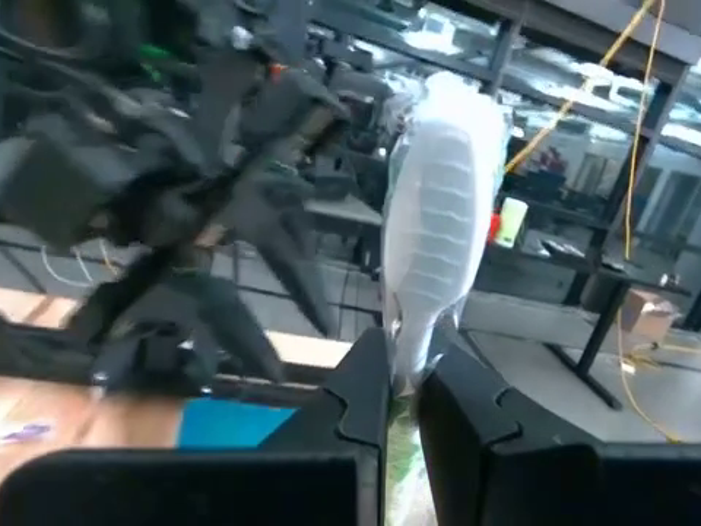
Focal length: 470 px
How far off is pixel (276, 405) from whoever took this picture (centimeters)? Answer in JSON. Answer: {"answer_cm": 54.7}
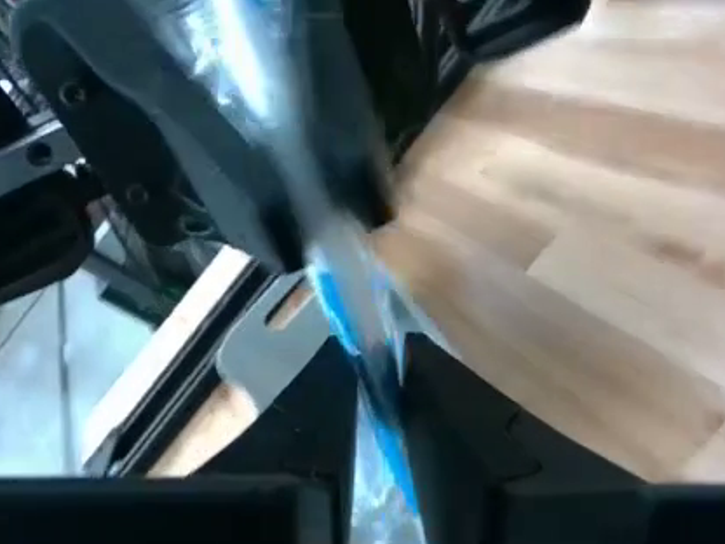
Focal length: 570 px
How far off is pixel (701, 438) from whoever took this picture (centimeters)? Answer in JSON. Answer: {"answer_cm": 26.4}
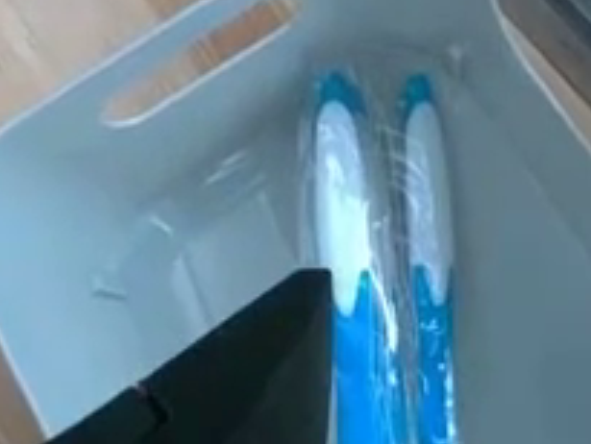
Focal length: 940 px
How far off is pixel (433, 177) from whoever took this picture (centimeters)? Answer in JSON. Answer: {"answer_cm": 26.8}
